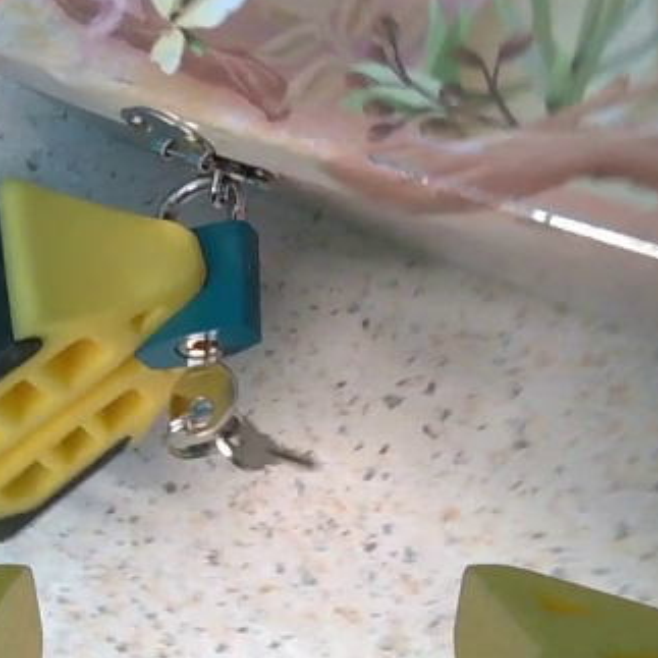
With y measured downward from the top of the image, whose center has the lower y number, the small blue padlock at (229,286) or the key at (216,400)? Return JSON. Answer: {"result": "the small blue padlock"}
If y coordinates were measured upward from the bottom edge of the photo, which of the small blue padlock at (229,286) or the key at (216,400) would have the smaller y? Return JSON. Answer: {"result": "the key"}
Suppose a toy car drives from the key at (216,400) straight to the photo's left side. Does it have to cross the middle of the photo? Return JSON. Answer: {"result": "no"}
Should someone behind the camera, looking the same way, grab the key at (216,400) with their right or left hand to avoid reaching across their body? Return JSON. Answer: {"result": "left"}
